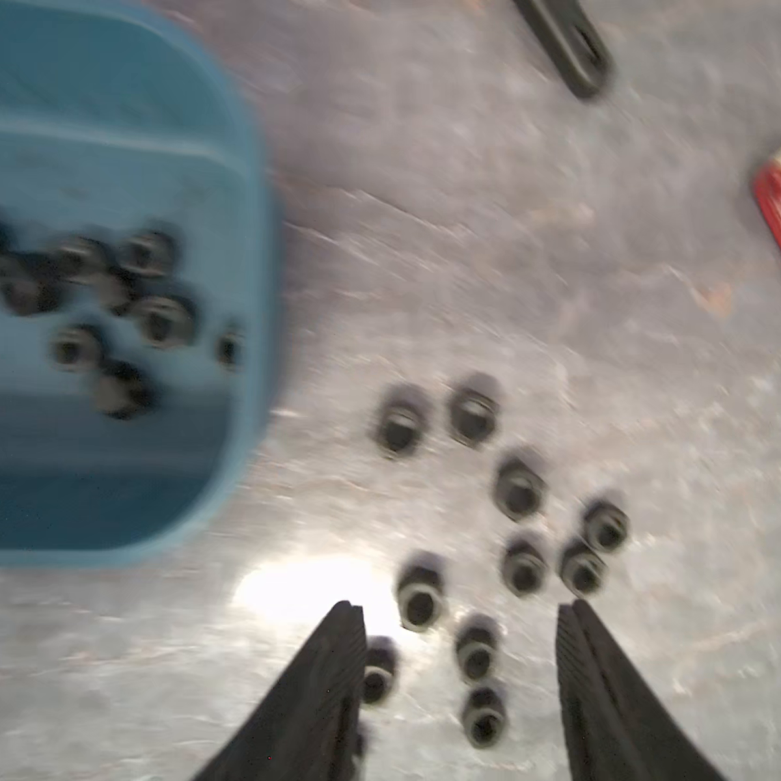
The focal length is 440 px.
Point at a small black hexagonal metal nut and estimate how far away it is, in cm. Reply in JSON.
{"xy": [520, 486], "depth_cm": 21.5}
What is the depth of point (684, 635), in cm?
23.9
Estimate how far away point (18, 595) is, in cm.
19.9
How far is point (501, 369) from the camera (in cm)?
21.8
